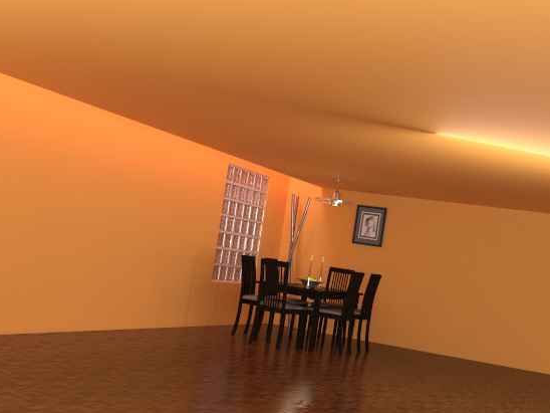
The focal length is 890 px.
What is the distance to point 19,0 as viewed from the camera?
359 centimetres

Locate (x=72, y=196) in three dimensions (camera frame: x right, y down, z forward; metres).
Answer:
(-1.58, -0.07, 7.00)

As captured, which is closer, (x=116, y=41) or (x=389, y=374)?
(x=116, y=41)

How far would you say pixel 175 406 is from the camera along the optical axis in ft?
15.1

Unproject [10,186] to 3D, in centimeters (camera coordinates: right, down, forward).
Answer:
(-187, -14, 633)

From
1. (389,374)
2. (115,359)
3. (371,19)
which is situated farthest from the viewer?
(389,374)

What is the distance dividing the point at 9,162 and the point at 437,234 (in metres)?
5.34

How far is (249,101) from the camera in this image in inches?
205

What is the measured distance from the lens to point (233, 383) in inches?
224

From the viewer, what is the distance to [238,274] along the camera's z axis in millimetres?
9907

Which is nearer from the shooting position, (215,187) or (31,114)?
(31,114)

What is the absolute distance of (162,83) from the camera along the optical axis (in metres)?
5.04

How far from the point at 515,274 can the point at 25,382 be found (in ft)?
21.0

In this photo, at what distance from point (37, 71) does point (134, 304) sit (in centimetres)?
317

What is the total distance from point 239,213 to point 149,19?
20.4 ft

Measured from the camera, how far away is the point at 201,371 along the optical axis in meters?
6.00

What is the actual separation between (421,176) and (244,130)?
6.63 feet

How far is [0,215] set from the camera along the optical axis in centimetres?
627

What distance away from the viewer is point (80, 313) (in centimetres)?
724

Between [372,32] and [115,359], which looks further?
[115,359]

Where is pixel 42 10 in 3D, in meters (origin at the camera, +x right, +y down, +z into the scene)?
(-0.95, -0.79, 3.71)

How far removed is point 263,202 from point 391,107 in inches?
223

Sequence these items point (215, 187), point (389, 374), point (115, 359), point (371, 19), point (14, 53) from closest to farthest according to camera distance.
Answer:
point (371, 19)
point (14, 53)
point (115, 359)
point (389, 374)
point (215, 187)
